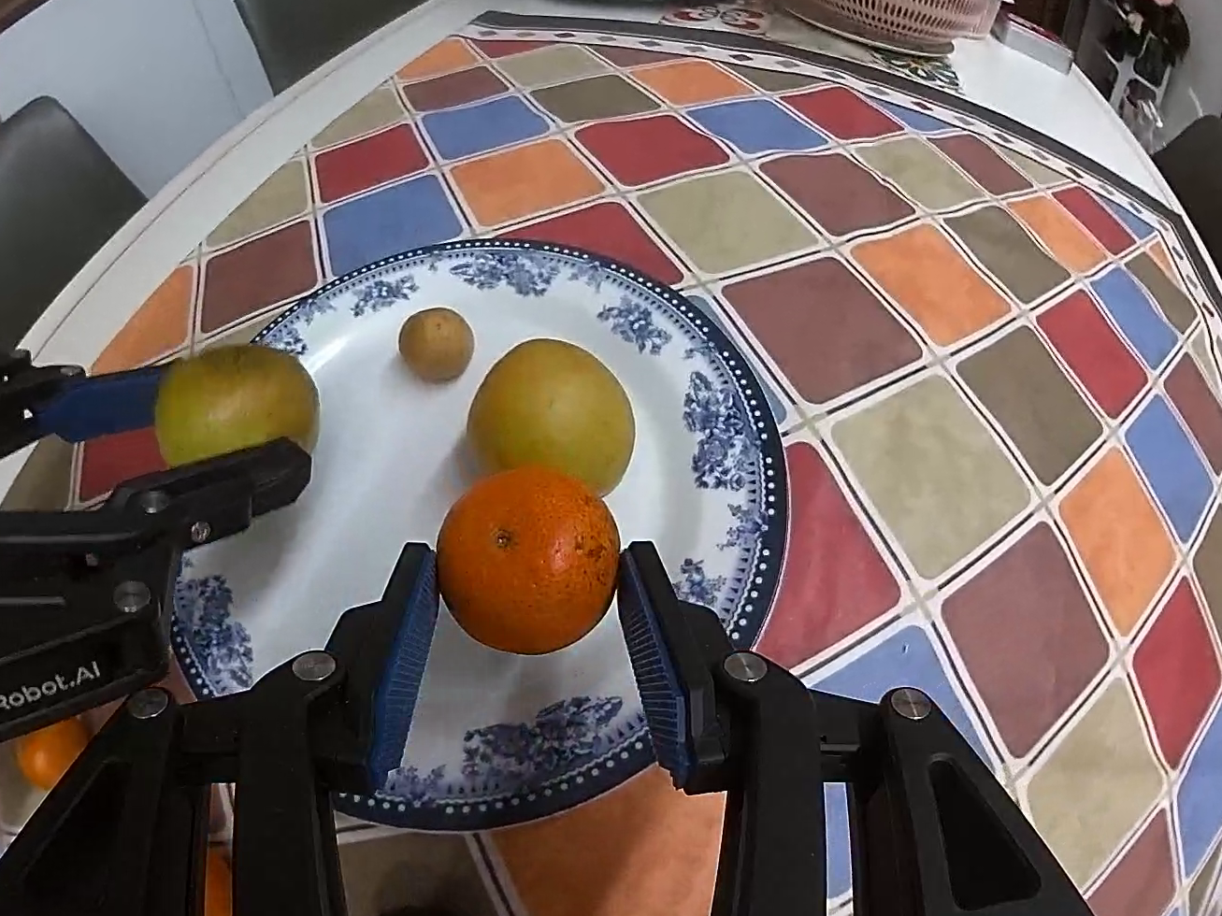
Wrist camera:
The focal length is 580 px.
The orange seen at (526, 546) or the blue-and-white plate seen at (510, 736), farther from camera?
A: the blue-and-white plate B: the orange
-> A
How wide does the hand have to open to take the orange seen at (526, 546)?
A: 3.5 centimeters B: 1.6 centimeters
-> A
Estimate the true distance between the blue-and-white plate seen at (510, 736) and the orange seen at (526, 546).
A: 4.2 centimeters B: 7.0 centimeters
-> B
